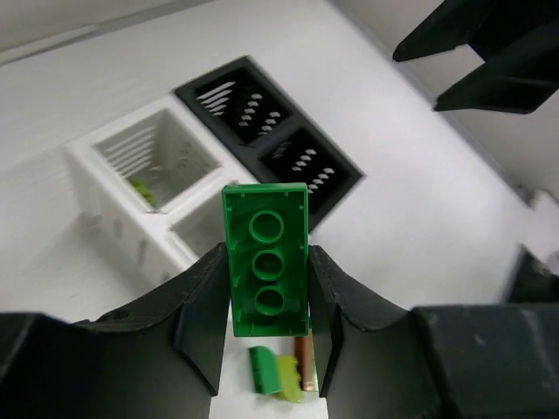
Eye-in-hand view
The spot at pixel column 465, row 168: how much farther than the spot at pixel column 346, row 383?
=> roughly 0.610 metres
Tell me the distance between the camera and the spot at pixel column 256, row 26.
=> roughly 0.598 metres
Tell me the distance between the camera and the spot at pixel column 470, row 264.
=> roughly 0.566 metres
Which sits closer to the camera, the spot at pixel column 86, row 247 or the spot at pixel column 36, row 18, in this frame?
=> the spot at pixel column 86, row 247
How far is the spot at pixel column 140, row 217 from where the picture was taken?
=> roughly 0.259 metres
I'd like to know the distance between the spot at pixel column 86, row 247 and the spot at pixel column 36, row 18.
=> roughly 0.299 metres
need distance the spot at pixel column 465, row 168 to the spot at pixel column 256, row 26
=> roughly 0.478 metres
